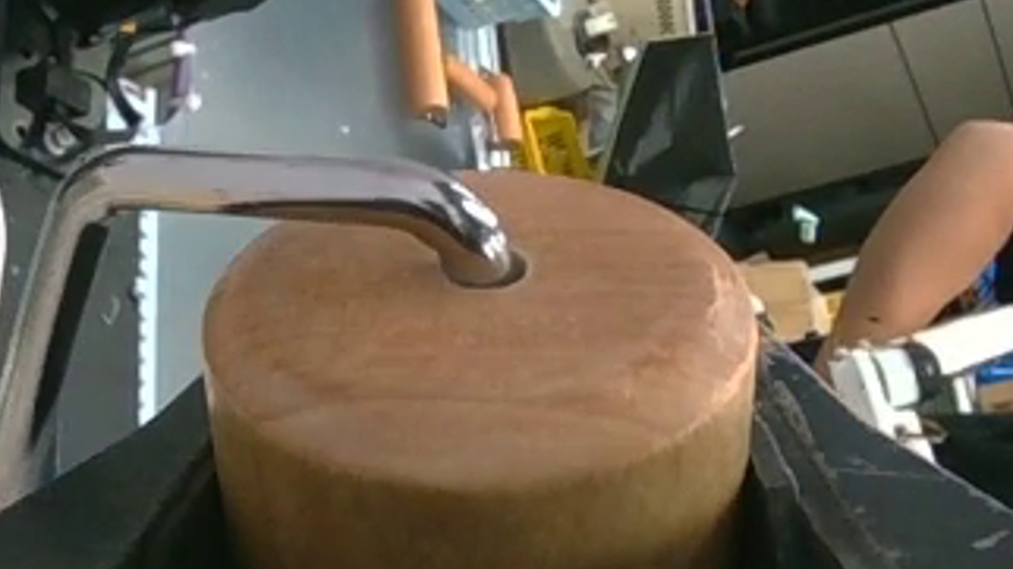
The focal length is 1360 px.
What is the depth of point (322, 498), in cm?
8.7
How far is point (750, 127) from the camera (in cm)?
426.9
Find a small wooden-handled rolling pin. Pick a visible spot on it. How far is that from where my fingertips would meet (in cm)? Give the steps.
Where the fingertips would meet: at (510, 340), depth ≈ 14.9 cm
Small wooden-handled rolling pin: at (482, 438), depth ≈ 8.6 cm
Ahead = object depth − fingertip depth = 8.6 − 14.9 = -6.3 cm
Right of the fingertips ≈ -0.2 cm
Down from the fingertips ≈ -0.2 cm
Total distance = √(ahead² + right² + down²) = √((-6.3)² + (-0.2)² + (-0.2)²) = 6.3 cm
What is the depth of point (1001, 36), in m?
4.12
